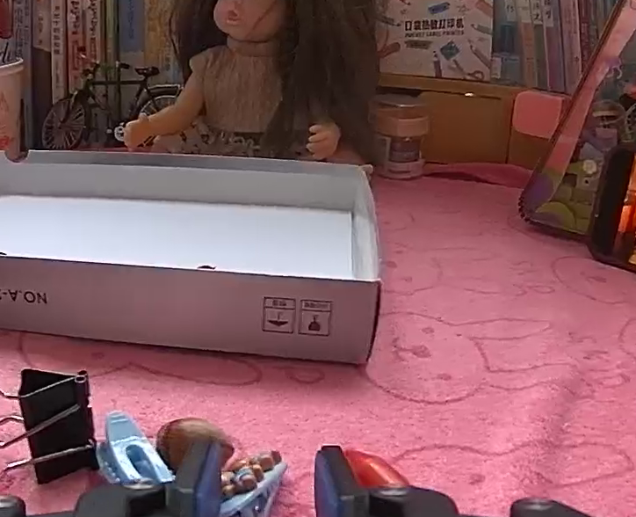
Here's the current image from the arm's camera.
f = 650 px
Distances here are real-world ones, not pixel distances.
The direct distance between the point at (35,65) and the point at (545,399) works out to 0.62 m.
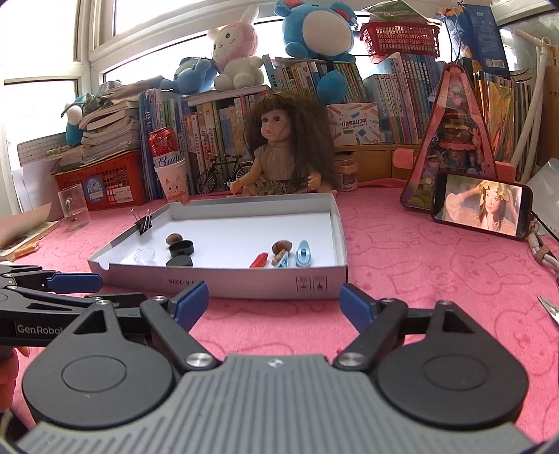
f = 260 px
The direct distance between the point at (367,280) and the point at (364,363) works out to 0.21 m.
